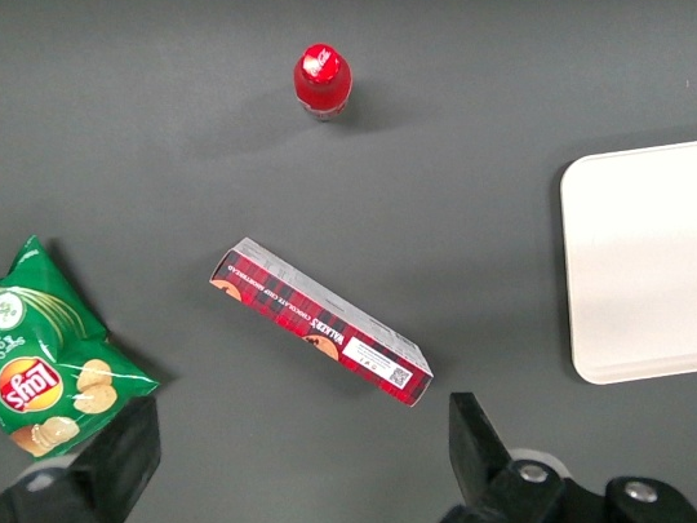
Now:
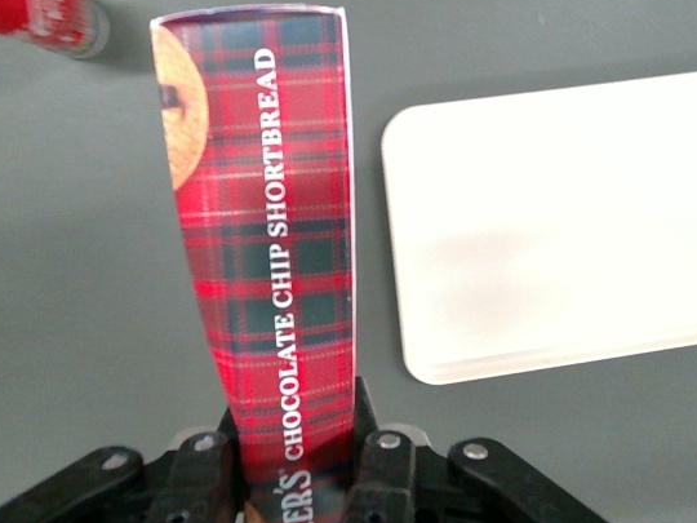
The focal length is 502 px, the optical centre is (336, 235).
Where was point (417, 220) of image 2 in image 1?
[585, 245]
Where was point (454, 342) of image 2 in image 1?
[614, 348]
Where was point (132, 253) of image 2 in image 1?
[354, 273]
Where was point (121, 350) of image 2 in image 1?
hidden
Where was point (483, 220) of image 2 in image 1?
[639, 245]
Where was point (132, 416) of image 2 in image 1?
[344, 408]
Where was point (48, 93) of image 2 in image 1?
[299, 148]
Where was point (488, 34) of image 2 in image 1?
[643, 96]
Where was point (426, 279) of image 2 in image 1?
[591, 294]
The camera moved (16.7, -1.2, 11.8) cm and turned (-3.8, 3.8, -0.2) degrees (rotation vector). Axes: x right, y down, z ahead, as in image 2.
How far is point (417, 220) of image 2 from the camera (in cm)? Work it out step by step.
In image 1: (585, 245)
Lens distortion: small
Corrected for the turn = (585, 245) rotated by (3.8, -3.8, 0.2) degrees = (545, 213)
Parallax in x = 545 − 417 = 128 px
Pixels from centre = 545 − 336 = 209 px
Depth = (focal length × move right − pixels from centre × move ahead) ÷ parallax = (502 × 16.7 − 209 × 11.8) ÷ 128 = (8383.4 − 2466.2) ÷ 128 = 5917.2 ÷ 128 = 46.2 cm
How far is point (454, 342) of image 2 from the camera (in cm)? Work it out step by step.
In image 1: (614, 348)
Lens distortion: small
Corrected for the turn = (614, 348) rotated by (3.8, -3.8, 0.2) degrees = (569, 311)
Parallax in x = 569 − 454 = 115 px
Pixels from centre = 569 − 336 = 233 px
Depth = (focal length × move right − pixels from centre × move ahead) ÷ parallax = (502 × 16.7 − 233 × 11.8) ÷ 115 = (8383.4 − 2749.4) ÷ 115 = 5634 ÷ 115 = 49.0 cm
